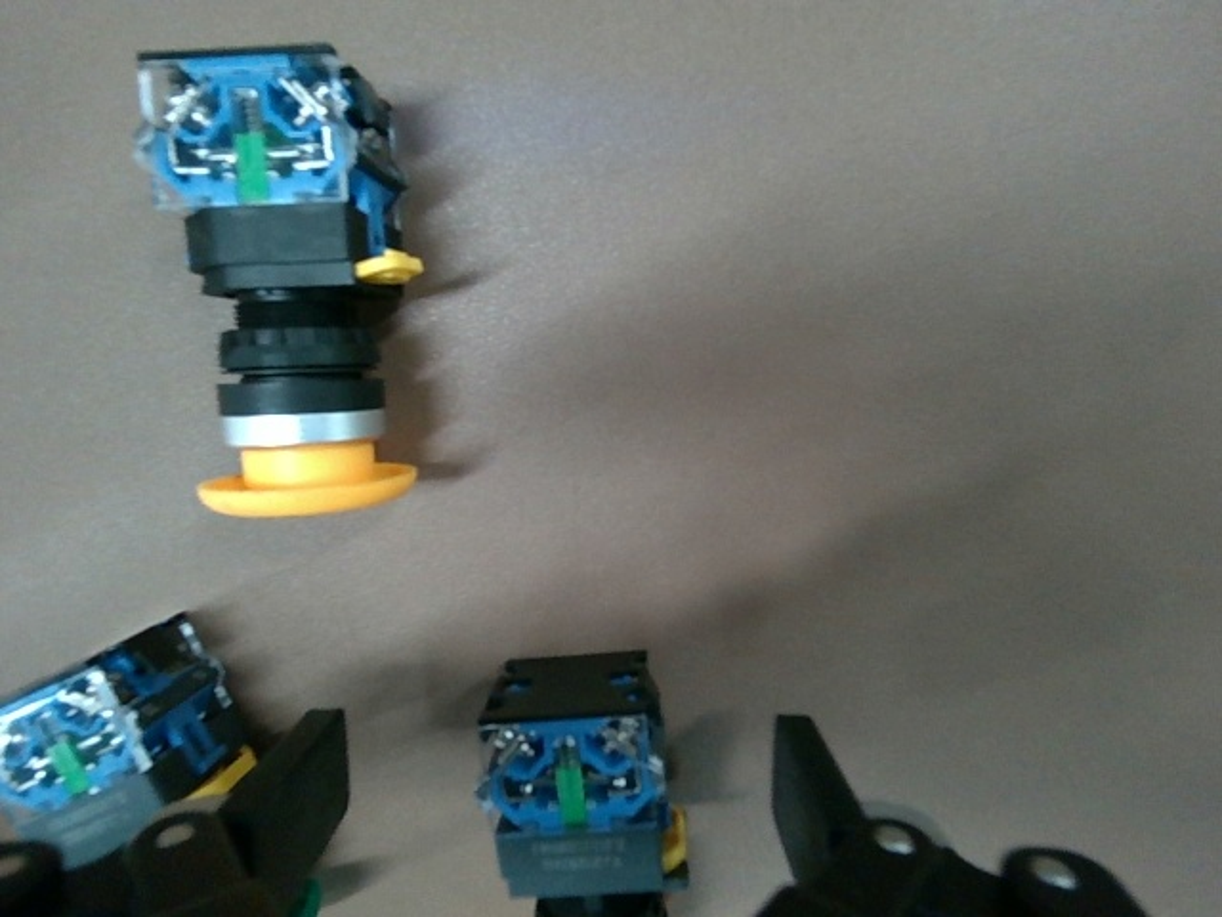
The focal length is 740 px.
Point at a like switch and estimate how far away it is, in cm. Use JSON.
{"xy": [571, 793], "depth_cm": 14.2}
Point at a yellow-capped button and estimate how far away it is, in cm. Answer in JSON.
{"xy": [277, 285], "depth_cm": 12.4}
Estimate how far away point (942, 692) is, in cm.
16.3
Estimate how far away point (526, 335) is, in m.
0.15
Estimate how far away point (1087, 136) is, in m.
0.14
